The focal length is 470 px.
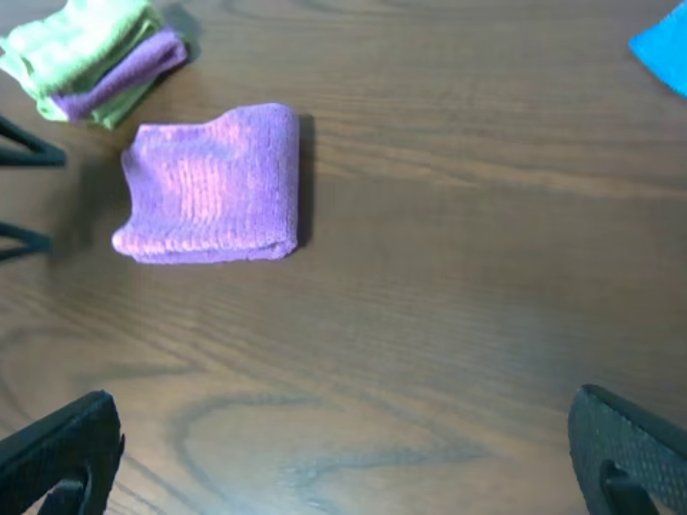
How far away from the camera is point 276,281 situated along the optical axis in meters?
0.349

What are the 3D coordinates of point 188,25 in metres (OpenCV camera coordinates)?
(-0.193, -0.290, 0.569)

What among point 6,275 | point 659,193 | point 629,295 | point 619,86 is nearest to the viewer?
point 629,295

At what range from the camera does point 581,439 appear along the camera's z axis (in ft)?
0.302

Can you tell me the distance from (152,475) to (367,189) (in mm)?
253

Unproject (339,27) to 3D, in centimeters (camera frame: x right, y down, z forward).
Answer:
(-0.4, -24.1, 48.3)

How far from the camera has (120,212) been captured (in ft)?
1.422

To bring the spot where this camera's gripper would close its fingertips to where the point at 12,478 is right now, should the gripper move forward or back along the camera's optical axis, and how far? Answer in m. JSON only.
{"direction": "back", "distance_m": 0.030}

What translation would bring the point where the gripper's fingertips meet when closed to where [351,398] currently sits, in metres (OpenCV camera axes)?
(0.007, 0.054, 0.197)

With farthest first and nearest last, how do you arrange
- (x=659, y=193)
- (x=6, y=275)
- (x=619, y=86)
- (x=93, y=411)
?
1. (x=6, y=275)
2. (x=619, y=86)
3. (x=659, y=193)
4. (x=93, y=411)

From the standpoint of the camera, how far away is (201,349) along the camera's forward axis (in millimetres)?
338

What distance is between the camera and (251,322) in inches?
13.28

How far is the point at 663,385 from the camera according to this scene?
0.822 feet

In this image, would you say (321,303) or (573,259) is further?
(321,303)

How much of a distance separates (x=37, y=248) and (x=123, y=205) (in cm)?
8.5

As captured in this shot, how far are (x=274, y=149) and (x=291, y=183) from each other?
0.032 m

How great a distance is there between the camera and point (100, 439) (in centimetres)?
8.8

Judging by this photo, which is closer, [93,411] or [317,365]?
[93,411]

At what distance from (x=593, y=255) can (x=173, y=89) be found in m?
0.447

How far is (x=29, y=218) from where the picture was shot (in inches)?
18.31

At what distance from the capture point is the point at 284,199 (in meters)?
0.348

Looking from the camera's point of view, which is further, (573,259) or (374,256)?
(374,256)

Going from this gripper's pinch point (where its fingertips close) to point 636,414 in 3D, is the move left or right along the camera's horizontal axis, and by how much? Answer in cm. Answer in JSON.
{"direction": "right", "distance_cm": 5.1}

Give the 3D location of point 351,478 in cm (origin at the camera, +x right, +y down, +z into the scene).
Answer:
(0.4, 12.8, 26.9)

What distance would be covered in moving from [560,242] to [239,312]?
228 millimetres

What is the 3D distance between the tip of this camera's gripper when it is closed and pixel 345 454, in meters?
0.200

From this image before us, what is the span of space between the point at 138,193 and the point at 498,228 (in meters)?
0.293
